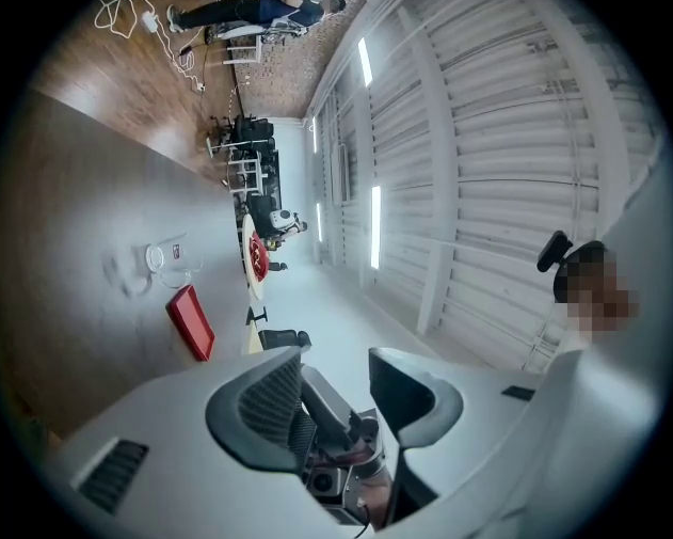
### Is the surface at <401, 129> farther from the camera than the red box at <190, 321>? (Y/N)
Y.

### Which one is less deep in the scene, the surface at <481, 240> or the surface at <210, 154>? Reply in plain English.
Closer: the surface at <481, 240>

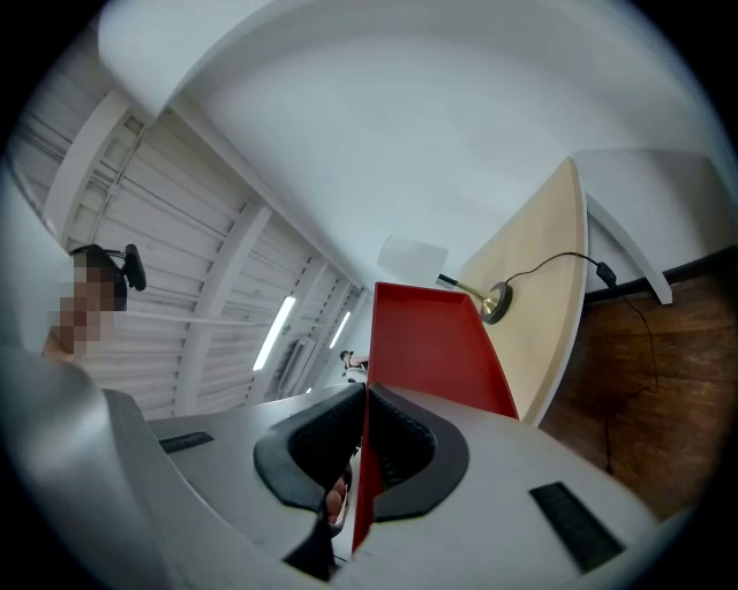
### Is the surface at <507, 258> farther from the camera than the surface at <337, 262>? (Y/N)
N.

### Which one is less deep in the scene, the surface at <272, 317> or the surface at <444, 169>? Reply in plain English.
Closer: the surface at <444, 169>

